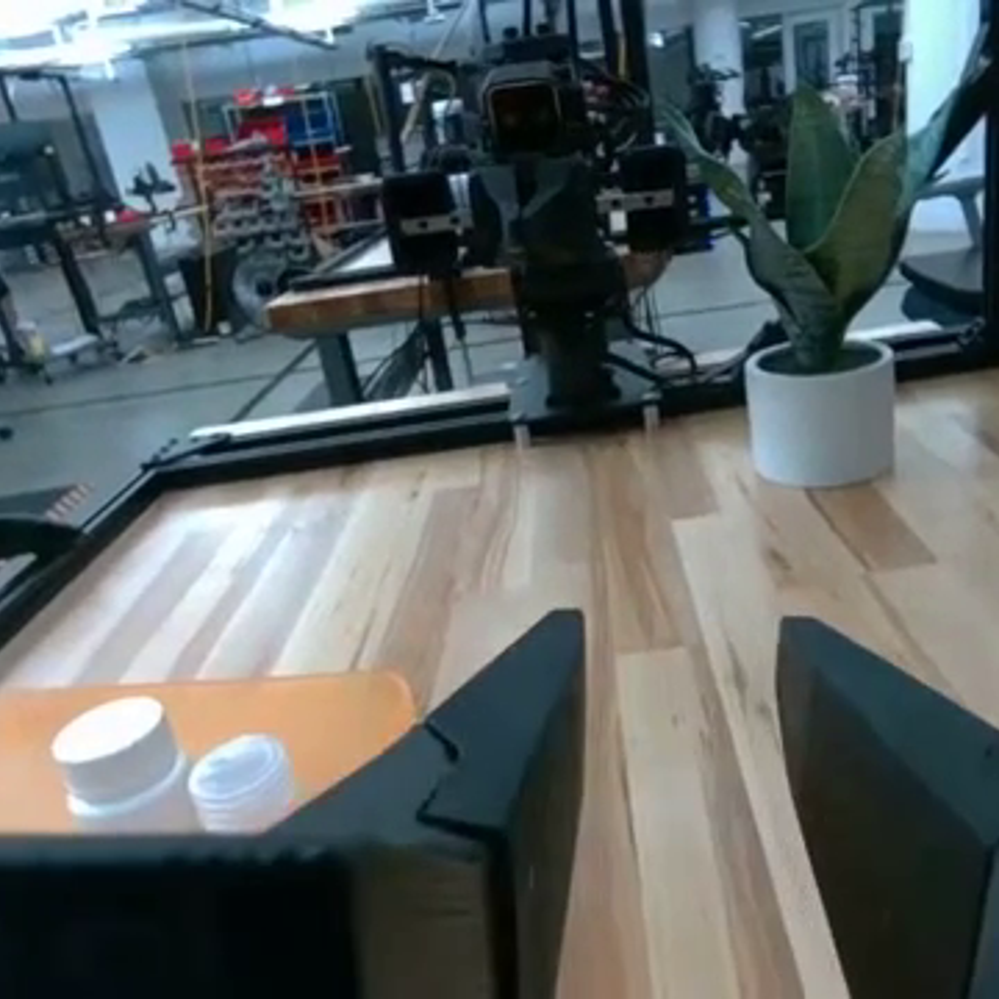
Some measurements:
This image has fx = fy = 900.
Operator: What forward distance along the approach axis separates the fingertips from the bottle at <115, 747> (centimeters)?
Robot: roughly 16.6 centimeters
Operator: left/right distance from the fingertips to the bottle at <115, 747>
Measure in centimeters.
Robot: left: 18.3 centimeters
